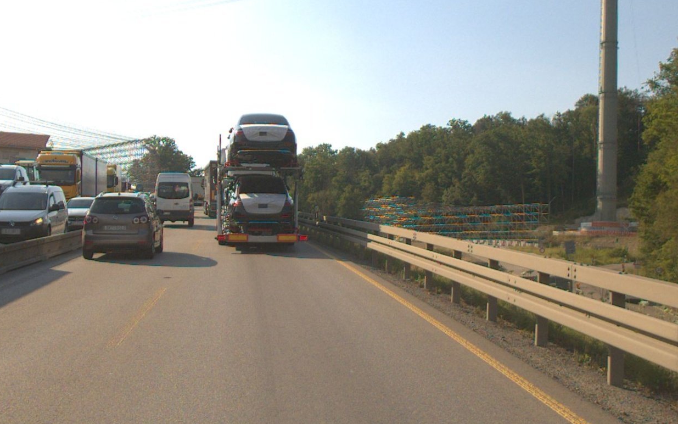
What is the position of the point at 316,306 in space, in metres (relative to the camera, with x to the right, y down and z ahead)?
(-0.31, 1.23, 12.25)

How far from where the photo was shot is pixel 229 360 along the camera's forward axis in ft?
26.9

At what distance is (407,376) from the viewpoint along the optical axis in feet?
24.9

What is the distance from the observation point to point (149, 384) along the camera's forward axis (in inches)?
276

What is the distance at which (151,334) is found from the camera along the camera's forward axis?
9472 millimetres

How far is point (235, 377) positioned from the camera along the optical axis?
735 centimetres

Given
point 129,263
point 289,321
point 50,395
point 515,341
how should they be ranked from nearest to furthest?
point 50,395
point 515,341
point 289,321
point 129,263

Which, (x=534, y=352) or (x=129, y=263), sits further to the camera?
(x=129, y=263)

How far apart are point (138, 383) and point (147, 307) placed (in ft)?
15.5

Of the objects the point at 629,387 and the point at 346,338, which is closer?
the point at 629,387

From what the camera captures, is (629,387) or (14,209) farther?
(14,209)

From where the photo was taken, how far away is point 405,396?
677 cm

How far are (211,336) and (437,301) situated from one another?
189 inches

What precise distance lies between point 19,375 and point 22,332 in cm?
242

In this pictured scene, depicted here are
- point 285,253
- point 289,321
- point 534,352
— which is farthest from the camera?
point 285,253

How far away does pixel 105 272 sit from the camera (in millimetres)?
17234

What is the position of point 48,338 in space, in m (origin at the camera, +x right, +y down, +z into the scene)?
(-3.06, 1.27, 9.18)

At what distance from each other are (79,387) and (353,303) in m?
6.28

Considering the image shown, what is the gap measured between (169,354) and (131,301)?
14.6 feet

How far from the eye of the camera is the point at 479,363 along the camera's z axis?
8.19 meters

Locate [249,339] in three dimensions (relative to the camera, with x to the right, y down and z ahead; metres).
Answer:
(-0.94, 1.28, 9.33)

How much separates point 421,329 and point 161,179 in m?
34.8

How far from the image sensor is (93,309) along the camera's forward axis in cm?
1150
